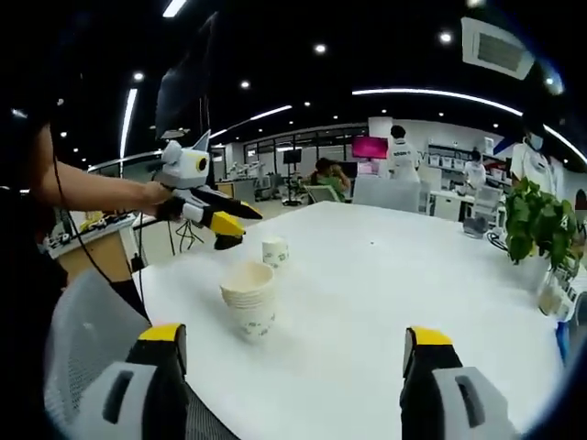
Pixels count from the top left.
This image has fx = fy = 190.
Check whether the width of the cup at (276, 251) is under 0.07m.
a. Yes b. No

a

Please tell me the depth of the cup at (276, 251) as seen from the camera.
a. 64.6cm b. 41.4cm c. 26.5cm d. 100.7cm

b

